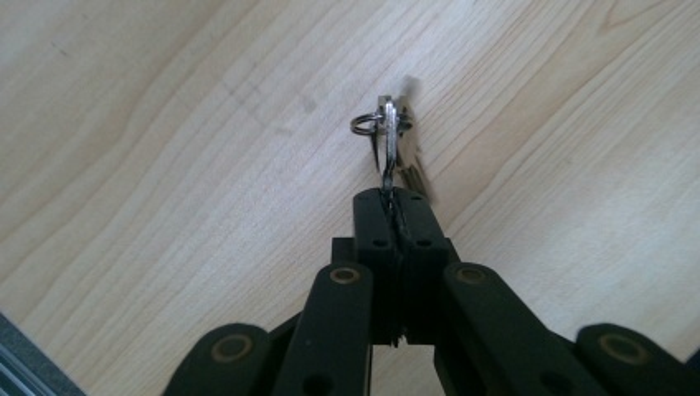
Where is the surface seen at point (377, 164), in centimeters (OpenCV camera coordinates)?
(1.2, -1.4, 15.0)

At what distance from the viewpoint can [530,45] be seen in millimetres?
154

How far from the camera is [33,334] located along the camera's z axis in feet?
0.523

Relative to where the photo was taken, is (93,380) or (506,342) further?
(93,380)

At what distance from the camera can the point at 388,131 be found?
0.119 meters

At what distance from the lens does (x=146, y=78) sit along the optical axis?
6.19 inches

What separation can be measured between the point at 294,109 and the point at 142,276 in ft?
0.329

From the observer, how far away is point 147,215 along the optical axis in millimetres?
158

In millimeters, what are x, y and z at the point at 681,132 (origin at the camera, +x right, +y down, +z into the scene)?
(143, -28, 153)

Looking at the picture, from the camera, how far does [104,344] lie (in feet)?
0.521

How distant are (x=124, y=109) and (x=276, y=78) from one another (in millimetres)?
69

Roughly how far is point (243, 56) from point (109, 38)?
0.199 ft

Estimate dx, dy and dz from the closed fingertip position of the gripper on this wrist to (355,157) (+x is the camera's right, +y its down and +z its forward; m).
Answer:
(-0.008, -0.024, 0.043)

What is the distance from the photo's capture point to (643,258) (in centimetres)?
15.3

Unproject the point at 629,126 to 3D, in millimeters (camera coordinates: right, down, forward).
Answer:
(122, -31, 153)

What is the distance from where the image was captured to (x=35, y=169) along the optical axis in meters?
0.159

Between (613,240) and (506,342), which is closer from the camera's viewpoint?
(506,342)

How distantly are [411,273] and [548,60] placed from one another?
0.128 m

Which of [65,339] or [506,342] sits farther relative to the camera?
[65,339]

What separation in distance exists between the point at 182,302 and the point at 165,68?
104 mm

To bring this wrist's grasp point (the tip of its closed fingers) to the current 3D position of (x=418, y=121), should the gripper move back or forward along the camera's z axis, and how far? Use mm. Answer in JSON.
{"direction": "forward", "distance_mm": 42}

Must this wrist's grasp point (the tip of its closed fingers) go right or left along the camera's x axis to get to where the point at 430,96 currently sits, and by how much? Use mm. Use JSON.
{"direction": "right", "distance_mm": 25}

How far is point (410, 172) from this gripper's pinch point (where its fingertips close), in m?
0.049

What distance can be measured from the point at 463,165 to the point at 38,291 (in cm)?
19.7

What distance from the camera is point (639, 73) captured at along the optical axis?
153 mm
